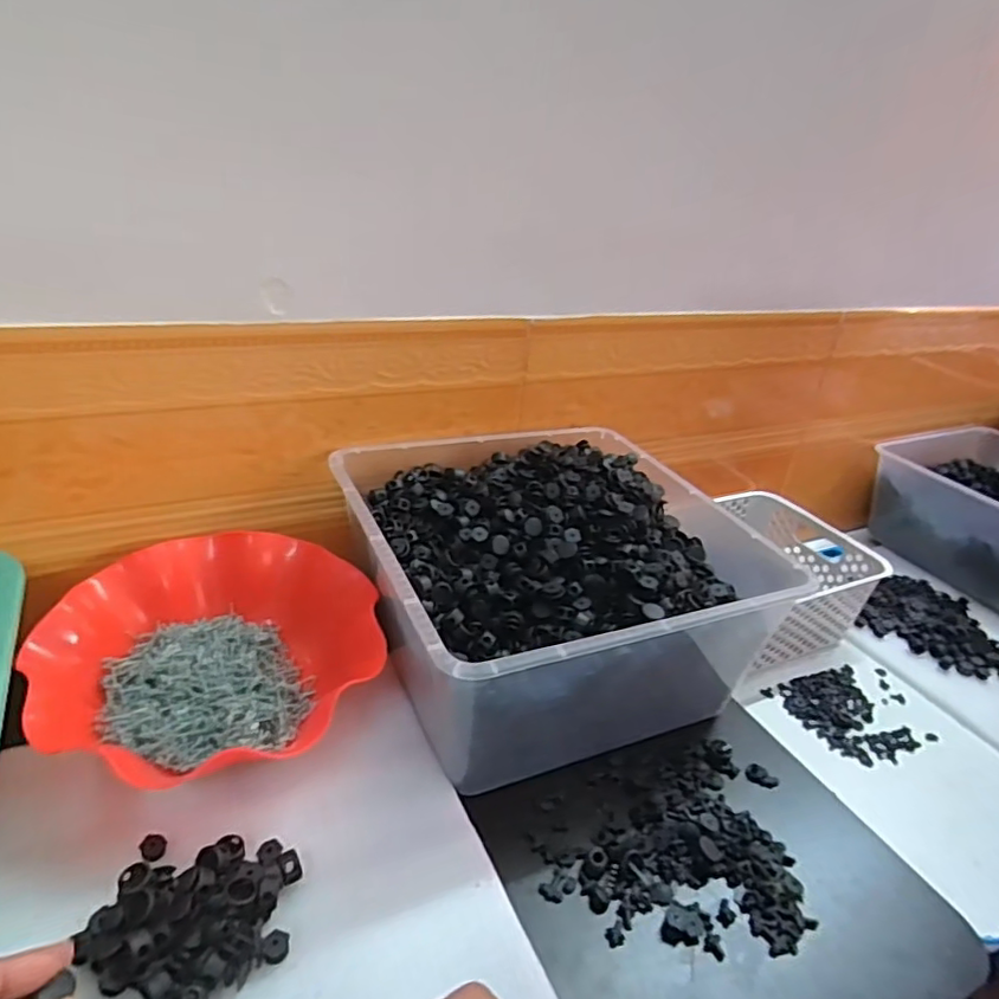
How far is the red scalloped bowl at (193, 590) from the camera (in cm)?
49.2
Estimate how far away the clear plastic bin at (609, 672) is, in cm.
56.8
